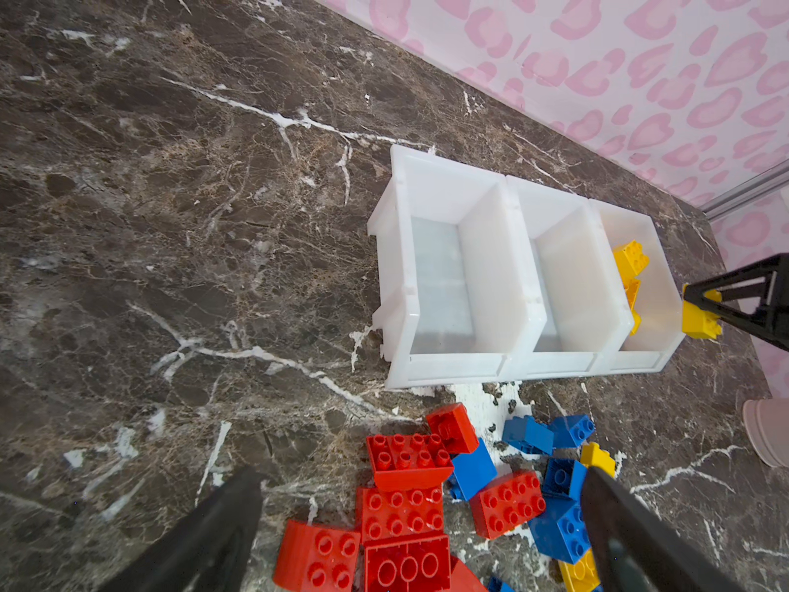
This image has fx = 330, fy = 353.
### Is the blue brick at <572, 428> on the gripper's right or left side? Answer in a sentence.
The lateral correction needed for the blue brick at <572, 428> is to the right.

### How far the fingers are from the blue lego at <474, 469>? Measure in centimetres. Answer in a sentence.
Distance from the claw tips to the blue lego at <474, 469> is estimated at 20.7 cm.

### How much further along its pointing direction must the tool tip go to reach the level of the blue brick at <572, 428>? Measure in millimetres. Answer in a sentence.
The approach depth from the fingertips to the blue brick at <572, 428> is about 163 mm.

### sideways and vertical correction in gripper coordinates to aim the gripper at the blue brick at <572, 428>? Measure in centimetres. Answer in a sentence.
Aligning the claw with the blue brick at <572, 428> in the end effector's frame takes 14.5 cm right and 15.8 cm down.

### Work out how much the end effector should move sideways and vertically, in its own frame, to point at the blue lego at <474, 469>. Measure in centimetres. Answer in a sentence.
The in-plane displacement from the gripper axis to the blue lego at <474, 469> amounts to 4.6 cm right and 15.9 cm down.

